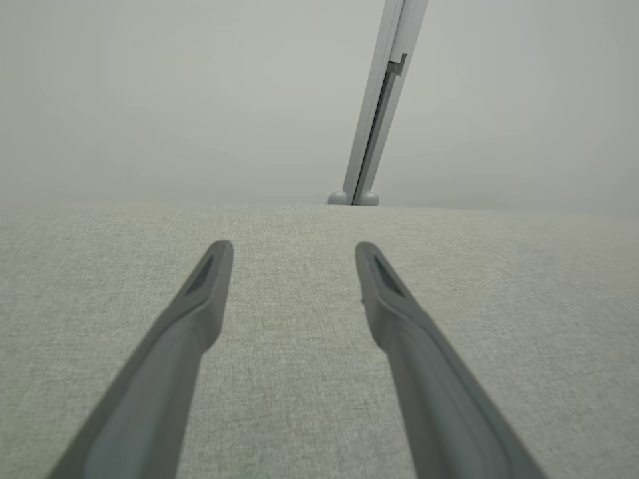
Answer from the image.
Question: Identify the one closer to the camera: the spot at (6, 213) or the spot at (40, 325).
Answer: spot at (40, 325)

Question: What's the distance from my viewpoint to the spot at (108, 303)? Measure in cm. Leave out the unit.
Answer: 19.6

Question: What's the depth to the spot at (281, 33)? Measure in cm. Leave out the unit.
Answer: 48.5

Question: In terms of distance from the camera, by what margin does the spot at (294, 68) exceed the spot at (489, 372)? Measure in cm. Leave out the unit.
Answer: 32.0

